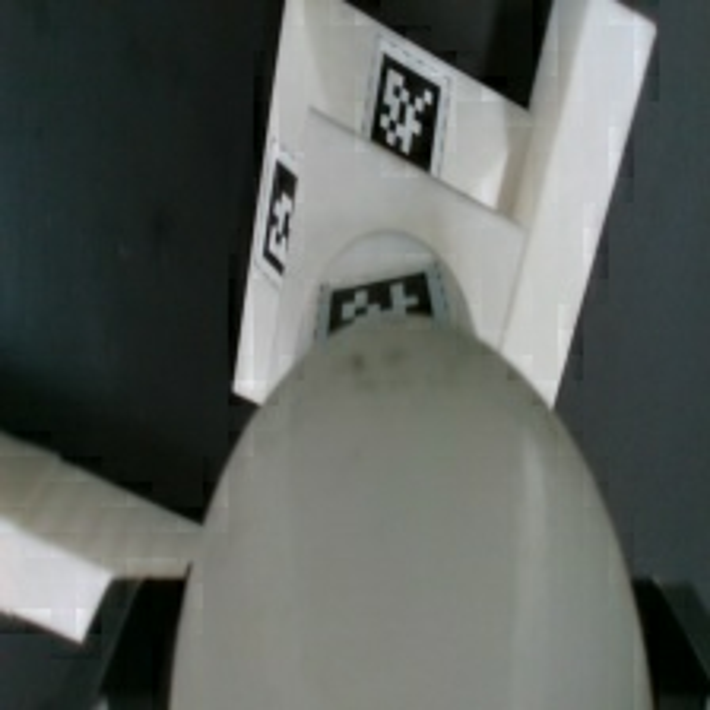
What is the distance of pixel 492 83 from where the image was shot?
0.583 feet

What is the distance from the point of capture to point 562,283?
0.16m

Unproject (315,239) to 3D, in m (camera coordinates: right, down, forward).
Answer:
(-0.011, -0.015, 0.125)

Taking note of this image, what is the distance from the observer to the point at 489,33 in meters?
0.17

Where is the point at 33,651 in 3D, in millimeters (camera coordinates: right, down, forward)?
(-143, 74, 219)

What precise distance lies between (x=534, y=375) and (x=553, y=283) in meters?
0.02

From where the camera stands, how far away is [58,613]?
17.9 centimetres

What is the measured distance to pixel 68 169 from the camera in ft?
0.59

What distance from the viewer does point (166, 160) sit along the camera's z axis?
0.18 metres

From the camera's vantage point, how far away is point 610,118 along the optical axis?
0.15 m

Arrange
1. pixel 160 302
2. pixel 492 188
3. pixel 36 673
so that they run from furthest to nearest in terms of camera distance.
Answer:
pixel 36 673
pixel 160 302
pixel 492 188

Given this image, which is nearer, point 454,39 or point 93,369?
point 454,39

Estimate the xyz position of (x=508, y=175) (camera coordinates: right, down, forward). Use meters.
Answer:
(0.051, -0.033, 0.170)

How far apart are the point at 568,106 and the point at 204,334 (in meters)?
0.14

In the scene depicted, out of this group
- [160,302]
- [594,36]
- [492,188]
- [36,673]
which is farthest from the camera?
[36,673]

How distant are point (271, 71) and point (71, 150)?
0.242 feet

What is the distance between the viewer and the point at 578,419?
203mm

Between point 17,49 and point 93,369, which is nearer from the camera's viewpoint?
point 17,49

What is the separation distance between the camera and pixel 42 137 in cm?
17.9

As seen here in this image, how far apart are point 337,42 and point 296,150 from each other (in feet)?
0.08

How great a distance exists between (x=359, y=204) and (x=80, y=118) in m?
0.12

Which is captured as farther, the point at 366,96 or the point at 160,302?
the point at 160,302
